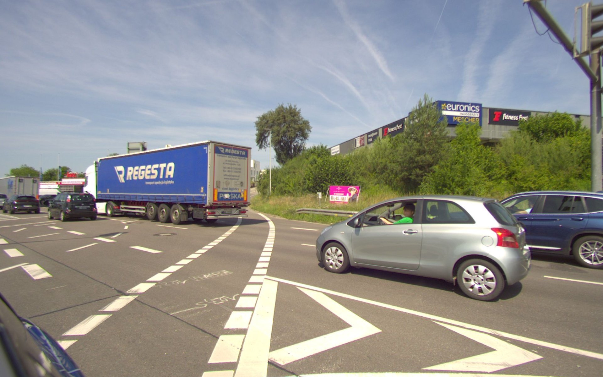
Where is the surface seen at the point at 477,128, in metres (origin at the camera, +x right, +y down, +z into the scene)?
(17.32, -5.46, 30.04)

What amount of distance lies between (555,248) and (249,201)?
41.2 feet

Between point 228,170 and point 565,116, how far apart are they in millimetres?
28716

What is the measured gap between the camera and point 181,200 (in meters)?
15.6

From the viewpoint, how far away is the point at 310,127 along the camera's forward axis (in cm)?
5574

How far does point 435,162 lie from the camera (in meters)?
26.0

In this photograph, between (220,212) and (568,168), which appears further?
(568,168)

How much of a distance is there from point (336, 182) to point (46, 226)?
72.0 feet

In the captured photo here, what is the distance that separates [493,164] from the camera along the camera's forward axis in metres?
25.7

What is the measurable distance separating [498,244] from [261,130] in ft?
170

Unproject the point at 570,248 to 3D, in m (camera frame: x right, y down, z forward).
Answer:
(3.39, 0.74, 3.89)

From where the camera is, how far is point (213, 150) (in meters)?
14.1

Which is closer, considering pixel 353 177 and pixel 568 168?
pixel 568 168

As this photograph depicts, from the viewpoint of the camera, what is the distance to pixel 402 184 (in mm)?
29995

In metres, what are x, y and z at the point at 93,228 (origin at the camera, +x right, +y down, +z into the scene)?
(-9.43, 1.83, 14.50)

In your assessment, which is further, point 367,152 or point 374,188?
point 367,152

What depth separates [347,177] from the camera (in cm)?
3161

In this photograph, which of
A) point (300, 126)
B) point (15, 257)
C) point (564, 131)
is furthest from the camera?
point (300, 126)

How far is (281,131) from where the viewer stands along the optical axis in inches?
2021

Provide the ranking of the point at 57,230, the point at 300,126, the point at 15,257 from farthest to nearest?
1. the point at 300,126
2. the point at 57,230
3. the point at 15,257

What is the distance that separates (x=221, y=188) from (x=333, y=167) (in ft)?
59.2

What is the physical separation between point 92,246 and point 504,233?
10087mm

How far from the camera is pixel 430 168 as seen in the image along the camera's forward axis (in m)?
26.0
